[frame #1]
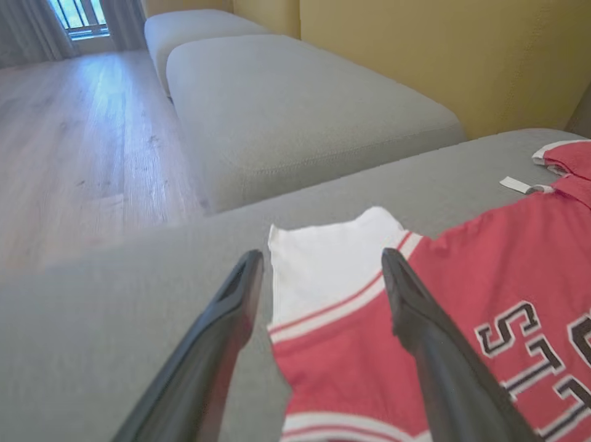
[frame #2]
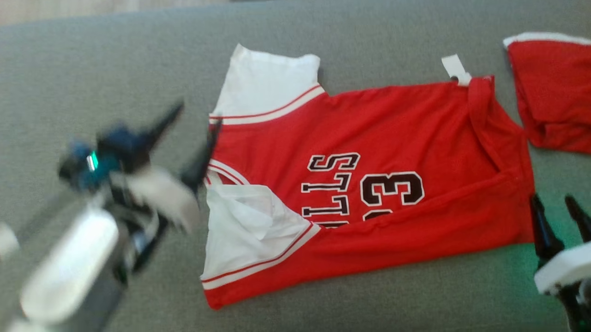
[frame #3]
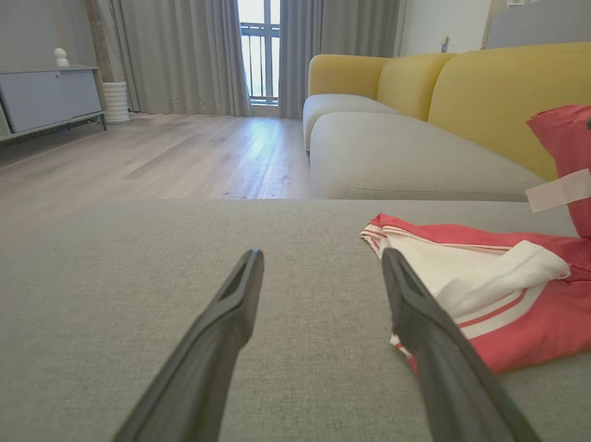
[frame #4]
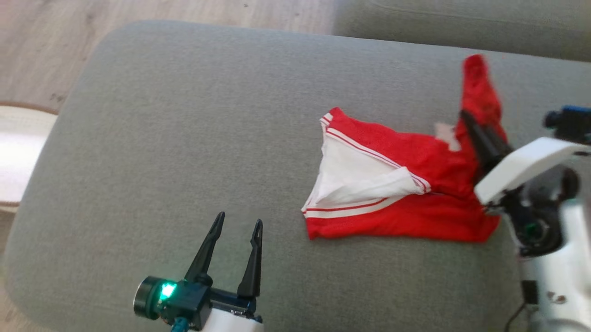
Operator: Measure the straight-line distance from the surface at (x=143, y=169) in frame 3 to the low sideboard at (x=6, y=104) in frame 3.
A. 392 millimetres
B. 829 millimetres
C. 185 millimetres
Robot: B
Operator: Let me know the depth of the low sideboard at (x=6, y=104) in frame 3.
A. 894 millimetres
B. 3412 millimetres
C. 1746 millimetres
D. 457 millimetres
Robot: C
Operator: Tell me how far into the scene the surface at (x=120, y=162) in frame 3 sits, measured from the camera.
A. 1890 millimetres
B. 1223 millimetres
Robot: A
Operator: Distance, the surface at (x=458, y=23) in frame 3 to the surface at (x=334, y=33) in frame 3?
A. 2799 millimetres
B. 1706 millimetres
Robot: B
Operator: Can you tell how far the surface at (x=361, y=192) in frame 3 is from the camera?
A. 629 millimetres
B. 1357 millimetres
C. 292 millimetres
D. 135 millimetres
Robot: A
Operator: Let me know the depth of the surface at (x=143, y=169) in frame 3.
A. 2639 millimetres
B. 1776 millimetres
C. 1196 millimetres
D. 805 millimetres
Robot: B
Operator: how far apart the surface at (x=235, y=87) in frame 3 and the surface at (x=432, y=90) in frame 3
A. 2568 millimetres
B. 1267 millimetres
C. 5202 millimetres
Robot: A
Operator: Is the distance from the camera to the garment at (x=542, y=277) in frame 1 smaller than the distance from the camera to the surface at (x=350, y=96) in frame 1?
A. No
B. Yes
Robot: B
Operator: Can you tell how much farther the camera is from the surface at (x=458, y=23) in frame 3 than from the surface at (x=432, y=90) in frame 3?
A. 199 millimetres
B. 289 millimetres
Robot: B
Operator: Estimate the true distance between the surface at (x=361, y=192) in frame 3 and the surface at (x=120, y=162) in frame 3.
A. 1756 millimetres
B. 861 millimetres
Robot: A
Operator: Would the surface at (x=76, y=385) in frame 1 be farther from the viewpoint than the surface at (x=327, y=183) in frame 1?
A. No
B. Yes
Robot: A
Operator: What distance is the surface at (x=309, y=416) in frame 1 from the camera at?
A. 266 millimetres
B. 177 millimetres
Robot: B
